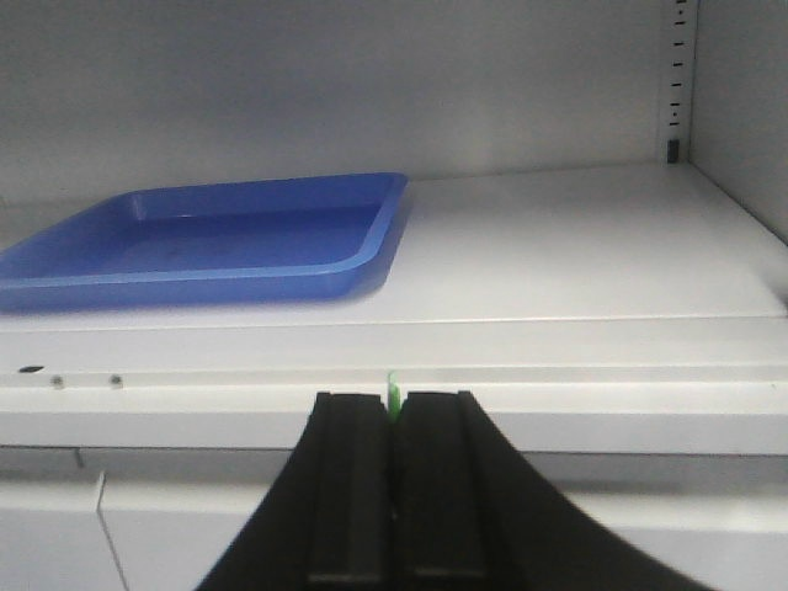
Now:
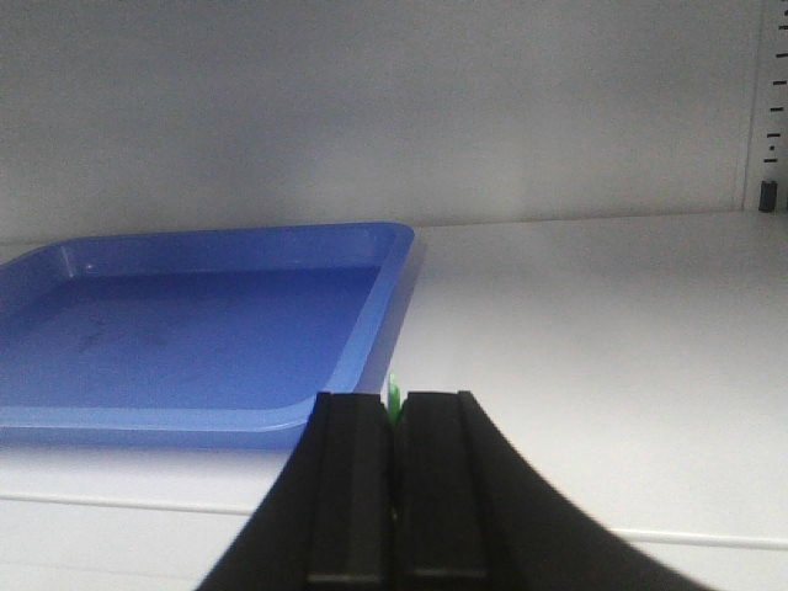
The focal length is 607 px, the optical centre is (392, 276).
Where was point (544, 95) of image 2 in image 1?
[503, 76]
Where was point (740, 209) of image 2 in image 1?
[653, 162]
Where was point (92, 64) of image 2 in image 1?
[149, 55]
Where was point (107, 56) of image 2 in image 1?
[162, 48]
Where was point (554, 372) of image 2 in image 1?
[501, 254]
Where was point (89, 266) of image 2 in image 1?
[154, 211]
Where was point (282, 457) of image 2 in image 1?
[323, 300]
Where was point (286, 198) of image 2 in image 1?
[303, 161]
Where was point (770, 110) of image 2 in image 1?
[671, 85]
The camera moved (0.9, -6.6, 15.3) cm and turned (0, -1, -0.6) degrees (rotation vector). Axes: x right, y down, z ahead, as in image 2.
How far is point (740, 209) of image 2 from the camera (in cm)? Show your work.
In image 1: (653, 162)
Lens distortion: small
Corrected for the turn = (653, 162) rotated by (0, 1, 0.6) degrees = (667, 164)
Shift in x = 667 - 740 = -73 px
Pixels from centre = 667 - 392 = 275 px
Depth = (focal length · move right - pixels from centre · move ahead) / shift = (607 · 0.9 - 275 · 15.3) / (-73) = (546.3 - 4207.5) / (-73) = -3661.2 / (-73) = 50.2 cm
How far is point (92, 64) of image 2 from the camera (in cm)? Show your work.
In image 1: (149, 55)
Lens distortion: small
Corrected for the turn = (149, 55) rotated by (0, 1, 0.6) degrees = (164, 54)
Shift in x = 164 - 92 = 72 px
Pixels from centre = 164 - 392 = -228 px
Depth = (focal length · move right - pixels from centre · move ahead) / shift = (607 · 0.9 - (-228) · 15.3) / 72 = (546.3 - (-3488.4)) / 72 = 4034.7 / 72 = 56.0 cm
